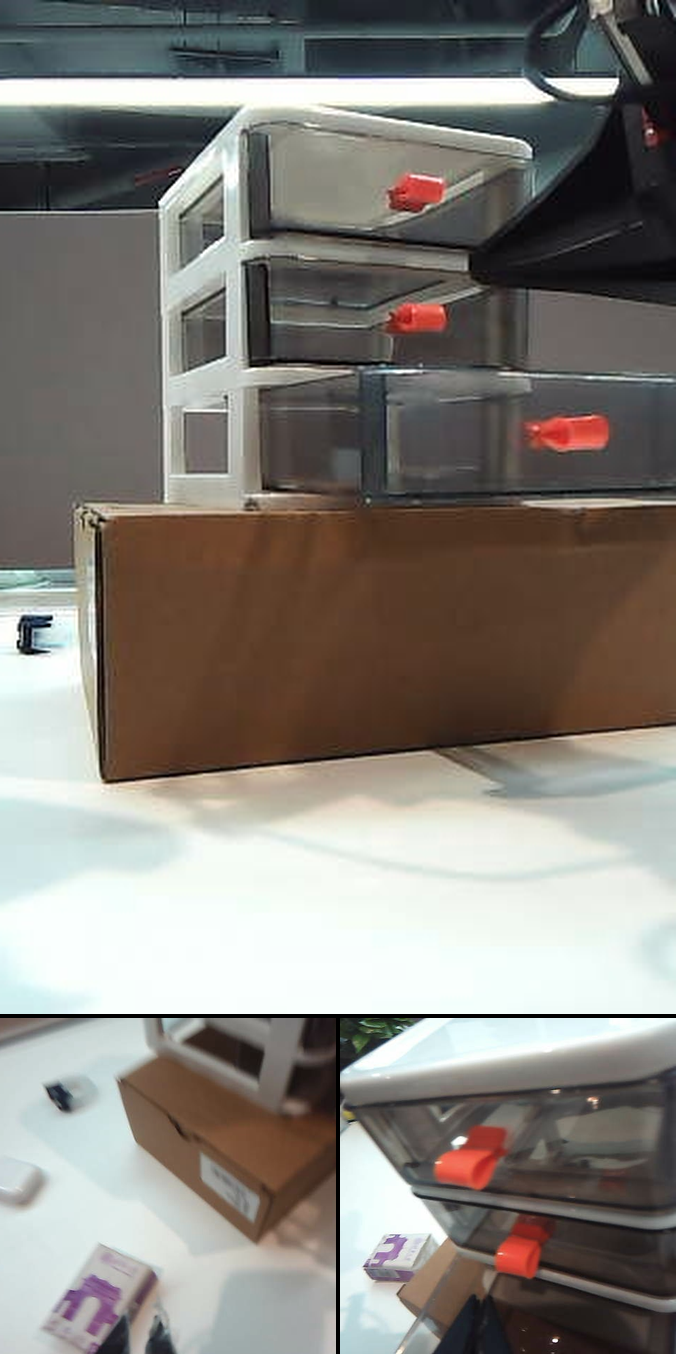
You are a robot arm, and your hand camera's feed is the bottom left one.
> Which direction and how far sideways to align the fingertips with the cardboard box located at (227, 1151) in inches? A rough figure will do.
right by 2 inches
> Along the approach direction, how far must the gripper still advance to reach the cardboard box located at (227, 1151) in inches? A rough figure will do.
6 inches
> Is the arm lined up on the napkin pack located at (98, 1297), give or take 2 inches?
no
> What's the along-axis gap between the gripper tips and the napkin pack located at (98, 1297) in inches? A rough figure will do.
4 inches
